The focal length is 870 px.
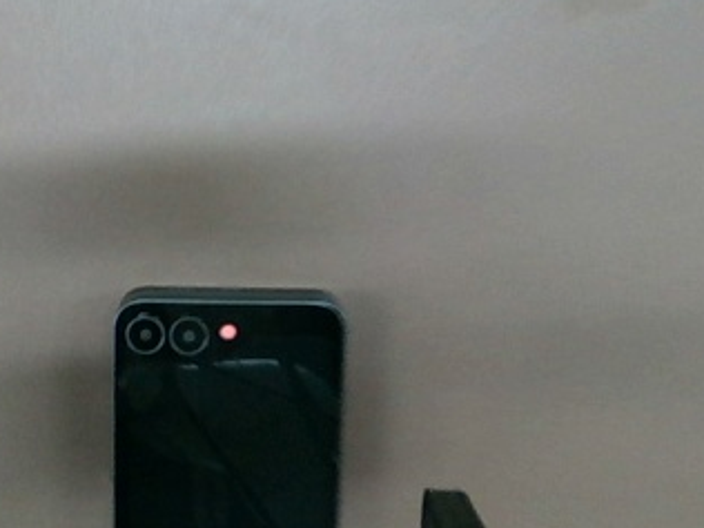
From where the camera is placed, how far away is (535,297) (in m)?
0.29

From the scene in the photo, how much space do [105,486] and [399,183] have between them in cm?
13.9

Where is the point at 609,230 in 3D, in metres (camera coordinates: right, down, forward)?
(0.082, -0.012, 0.294)

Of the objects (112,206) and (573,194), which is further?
(573,194)

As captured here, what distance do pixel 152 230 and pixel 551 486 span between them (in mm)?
160

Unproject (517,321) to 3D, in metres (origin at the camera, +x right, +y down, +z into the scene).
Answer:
(0.053, 0.018, 0.296)

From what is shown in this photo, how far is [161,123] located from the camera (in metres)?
0.26

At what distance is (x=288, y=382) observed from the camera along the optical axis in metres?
0.27

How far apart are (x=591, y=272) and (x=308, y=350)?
97mm

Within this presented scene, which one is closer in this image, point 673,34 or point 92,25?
point 92,25

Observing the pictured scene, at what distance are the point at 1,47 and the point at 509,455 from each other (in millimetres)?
212

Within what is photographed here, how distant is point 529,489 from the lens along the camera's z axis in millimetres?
310

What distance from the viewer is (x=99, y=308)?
10.70 inches

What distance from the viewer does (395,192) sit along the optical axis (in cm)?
27.9

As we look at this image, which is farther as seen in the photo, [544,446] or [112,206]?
[544,446]

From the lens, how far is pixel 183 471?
10.72 inches

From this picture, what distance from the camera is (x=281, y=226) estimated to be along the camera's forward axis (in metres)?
0.28

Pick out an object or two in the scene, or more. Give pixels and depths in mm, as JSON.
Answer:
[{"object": "black phone", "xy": [230, 419], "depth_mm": 272}]
